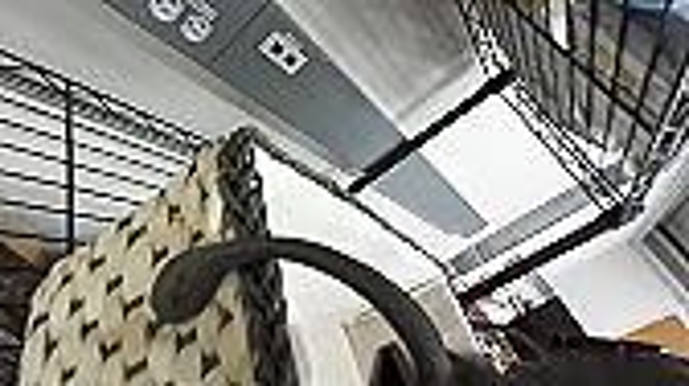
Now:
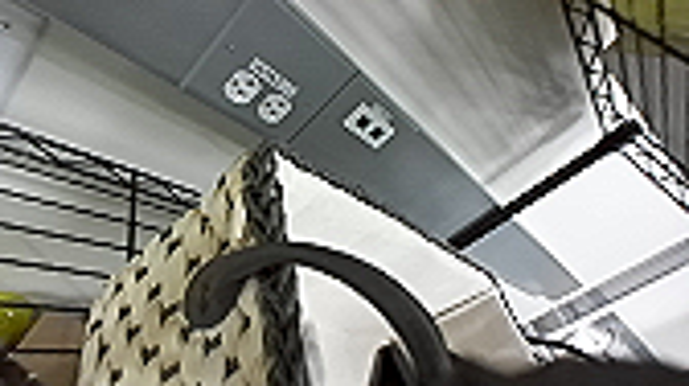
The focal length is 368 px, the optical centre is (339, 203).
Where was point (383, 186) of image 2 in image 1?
[302, 114]
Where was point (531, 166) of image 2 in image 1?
[434, 106]
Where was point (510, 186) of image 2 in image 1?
[417, 122]
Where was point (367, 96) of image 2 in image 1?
[279, 24]
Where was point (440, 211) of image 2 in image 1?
[357, 142]
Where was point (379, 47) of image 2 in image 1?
out of view
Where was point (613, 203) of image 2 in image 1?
[508, 146]
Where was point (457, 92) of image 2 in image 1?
[363, 31]
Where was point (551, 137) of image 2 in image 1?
[450, 81]
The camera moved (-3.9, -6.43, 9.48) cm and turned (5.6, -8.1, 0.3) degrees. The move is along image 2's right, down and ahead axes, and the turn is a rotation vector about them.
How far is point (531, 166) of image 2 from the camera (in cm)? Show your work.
Match in image 1: (434, 106)
Lens distortion: small
Corrected for the turn = (434, 106) rotated by (-5.6, 8.1, -0.3) degrees = (489, 139)
Shift in x = 489 - 531 = -42 px
Pixels from centre = 489 - 339 = 150 px
Depth = (focal length · move right - pixels from centre · move ahead) / shift = (368 · (-3.9) - 150 · 9.48) / (-42) = (-1435.2 - 1422) / (-42) = -2857.2 / (-42) = 68.0 cm
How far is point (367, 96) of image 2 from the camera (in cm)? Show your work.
Match in image 1: (279, 24)
Lens distortion: small
Corrected for the turn = (279, 24) rotated by (-5.6, 8.1, -0.3) degrees = (332, 69)
Shift in x = 332 - 367 = -35 px
Pixels from centre = 332 - 339 = -7 px
Depth = (focal length · move right - pixels from centre · move ahead) / shift = (368 · (-3.9) - (-7) · 9.48) / (-35) = (-1435.2 - (-66.36)) / (-35) = -1368.84 / (-35) = 39.1 cm
